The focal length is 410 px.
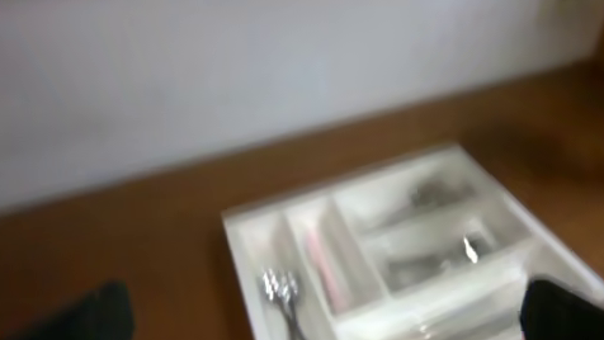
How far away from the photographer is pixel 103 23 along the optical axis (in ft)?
2.188

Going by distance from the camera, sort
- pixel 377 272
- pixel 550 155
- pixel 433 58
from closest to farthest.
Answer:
pixel 377 272 < pixel 550 155 < pixel 433 58

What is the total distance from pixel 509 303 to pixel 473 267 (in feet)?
0.229

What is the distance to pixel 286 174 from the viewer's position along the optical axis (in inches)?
31.53

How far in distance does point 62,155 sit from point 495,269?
75.1 centimetres

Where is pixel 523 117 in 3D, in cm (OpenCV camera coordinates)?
(48.7, -11.5, 86.9)

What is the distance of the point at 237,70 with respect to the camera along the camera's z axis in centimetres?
77.6

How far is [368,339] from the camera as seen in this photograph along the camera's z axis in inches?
20.95

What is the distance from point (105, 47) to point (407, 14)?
1.842 ft

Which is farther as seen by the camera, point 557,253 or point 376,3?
point 376,3

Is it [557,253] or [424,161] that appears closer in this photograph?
[557,253]

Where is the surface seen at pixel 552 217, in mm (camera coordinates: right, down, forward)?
(415, 79, 655)

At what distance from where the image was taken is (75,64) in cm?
69.0

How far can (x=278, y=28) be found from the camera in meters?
0.752

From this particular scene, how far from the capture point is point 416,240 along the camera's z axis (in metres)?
0.633

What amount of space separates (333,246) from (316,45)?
0.389m

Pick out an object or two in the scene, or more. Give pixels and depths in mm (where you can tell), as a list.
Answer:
- container (341, 183)
- white wall (240, 39): 746 mm

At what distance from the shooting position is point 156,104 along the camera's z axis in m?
0.770
